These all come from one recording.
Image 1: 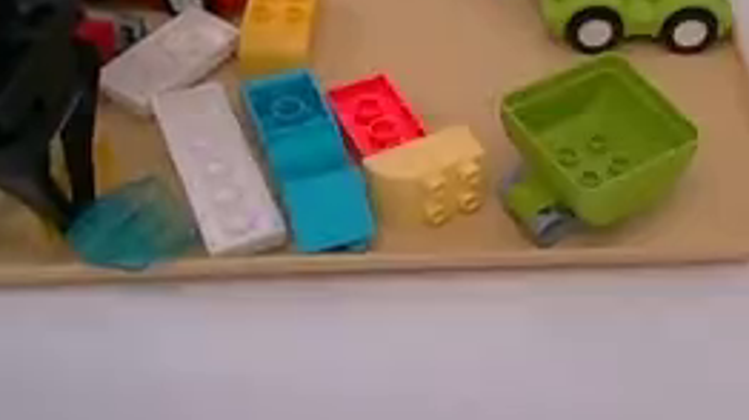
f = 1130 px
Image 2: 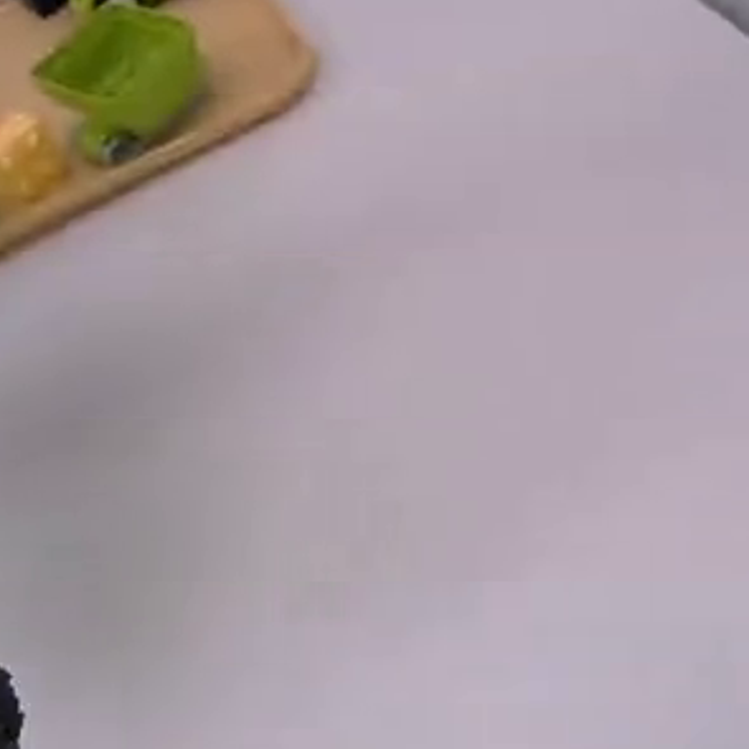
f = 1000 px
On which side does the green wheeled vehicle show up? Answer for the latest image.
Left.

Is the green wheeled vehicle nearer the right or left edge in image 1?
Right.

